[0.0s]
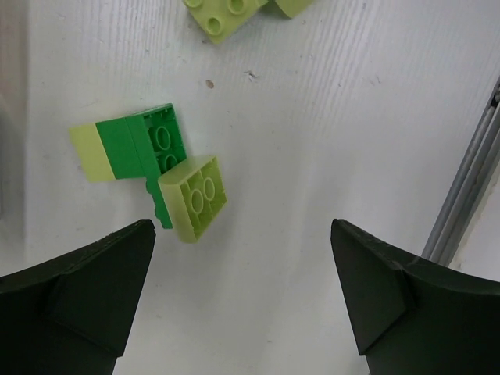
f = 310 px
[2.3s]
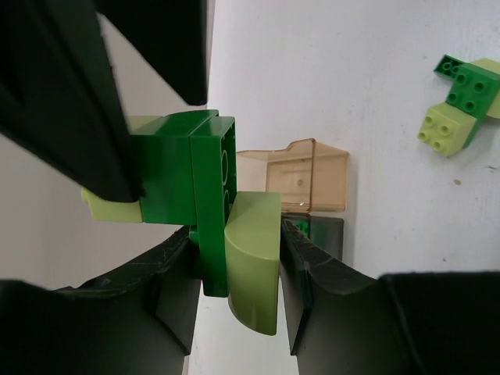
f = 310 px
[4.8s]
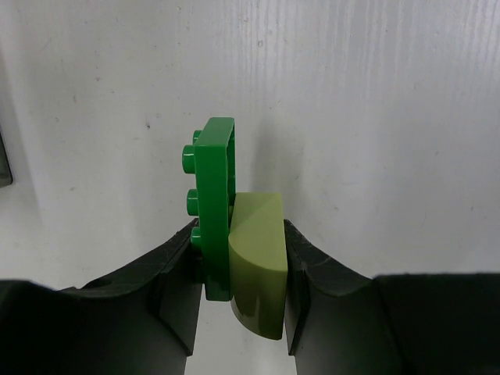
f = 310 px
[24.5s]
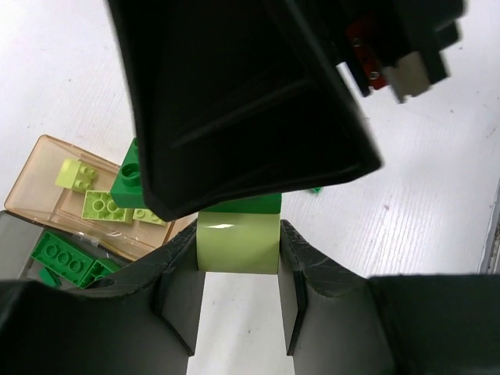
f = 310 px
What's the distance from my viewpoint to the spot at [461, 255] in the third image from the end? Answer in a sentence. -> Its depth is about 262 mm.
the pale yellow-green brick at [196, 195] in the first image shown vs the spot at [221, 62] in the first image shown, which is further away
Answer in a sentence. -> The spot at [221, 62] in the first image shown, it's more distant.
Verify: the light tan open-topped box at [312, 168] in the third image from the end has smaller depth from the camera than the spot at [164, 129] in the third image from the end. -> Nope
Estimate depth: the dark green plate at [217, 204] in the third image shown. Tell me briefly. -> About 98 mm.
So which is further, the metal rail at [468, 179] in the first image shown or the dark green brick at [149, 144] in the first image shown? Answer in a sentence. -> The metal rail is deeper.
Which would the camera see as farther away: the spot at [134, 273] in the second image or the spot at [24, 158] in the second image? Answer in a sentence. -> The spot at [24, 158] in the second image sits farther back.
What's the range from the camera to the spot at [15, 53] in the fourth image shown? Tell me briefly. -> Roughly 386 mm from the viewpoint.
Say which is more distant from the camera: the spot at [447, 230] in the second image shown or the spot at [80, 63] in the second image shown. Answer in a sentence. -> The more distant is the spot at [447, 230] in the second image shown.
